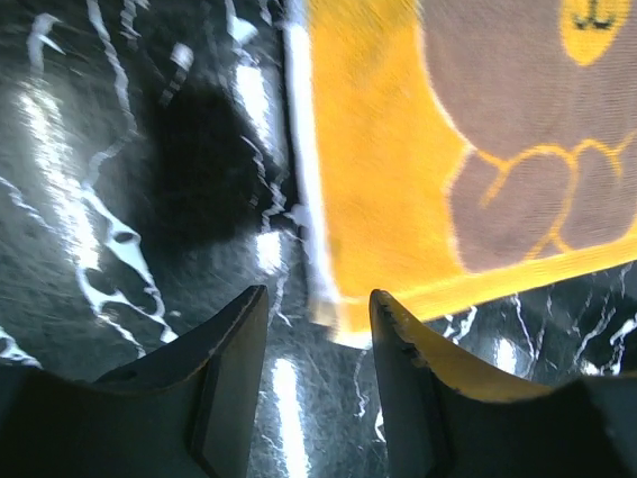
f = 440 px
Relative to the end effector, the towel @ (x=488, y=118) falls on the right.
The gripper's remaining advance to be level with the towel is 3.0 inches.
